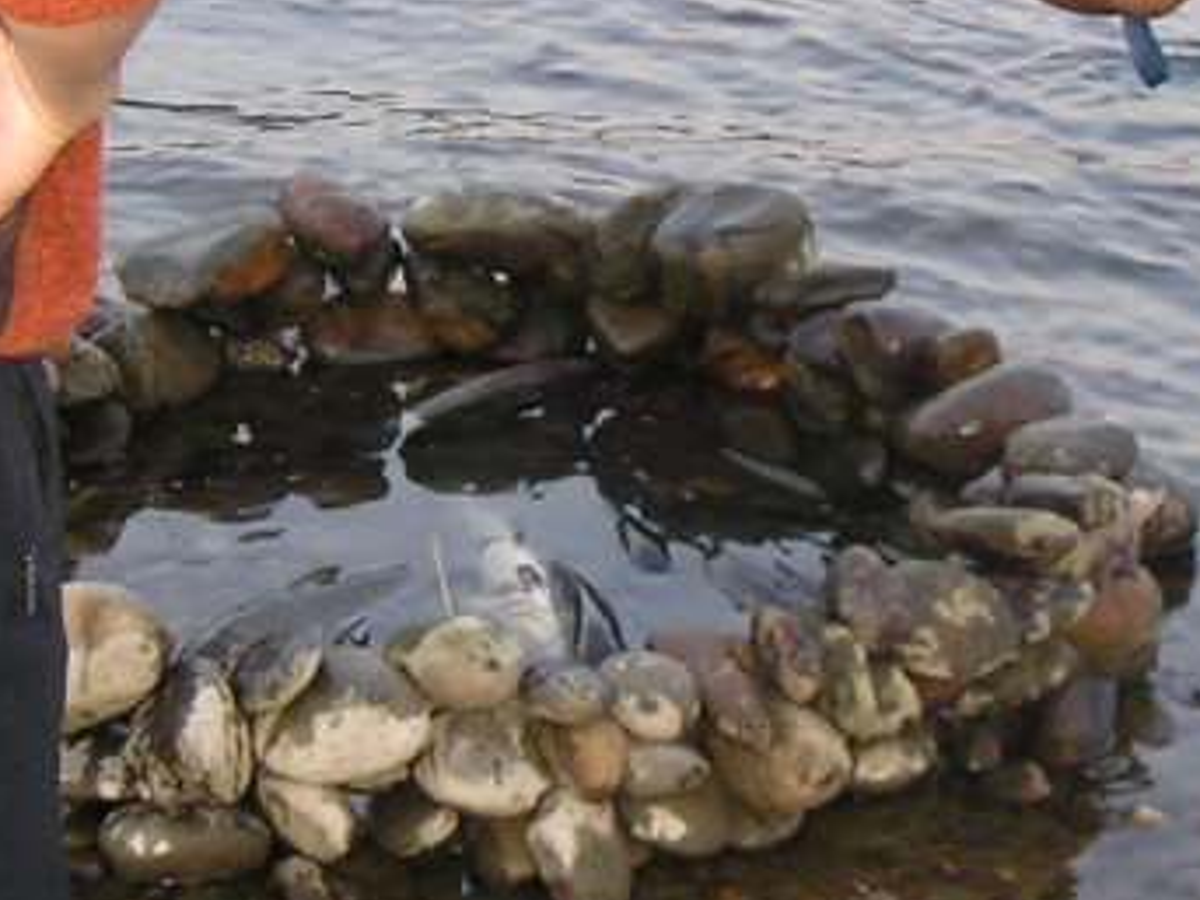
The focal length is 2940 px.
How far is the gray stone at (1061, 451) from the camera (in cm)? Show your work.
Edges: (1005, 444), (1140, 450)
Real span ~ 25.6 cm
Apparent span = sqrt((1140 - 1005)**2 + (450 - 444)**2) = 135 px
Distance = focal length * real span / apparent span = 2940 * 25.6 / 135 = 557.5 cm
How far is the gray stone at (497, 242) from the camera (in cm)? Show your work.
Edges: (410, 205), (587, 250)
Real span ~ 37.9 cm
Apparent span = sqrt((587 - 410)**2 + (250 - 205)**2) = 183 px
Distance = focal length * real span / apparent span = 2940 * 37.9 / 183 = 608.9 cm
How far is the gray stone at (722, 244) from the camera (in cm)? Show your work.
Edges: (651, 246), (813, 246)
Real span ~ 33.4 cm
Apparent span = 813 - 651 = 162 px
Distance = focal length * real span / apparent span = 2940 * 33.4 / 162 = 606.1 cm
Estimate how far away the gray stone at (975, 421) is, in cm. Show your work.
Edges: (912, 463), (1052, 370)
Real span ~ 32.8 cm
Apparent span = sqrt((1052 - 912)**2 + (463 - 370)**2) = 168 px
Distance = focal length * real span / apparent span = 2940 * 32.8 / 168 = 574.0 cm
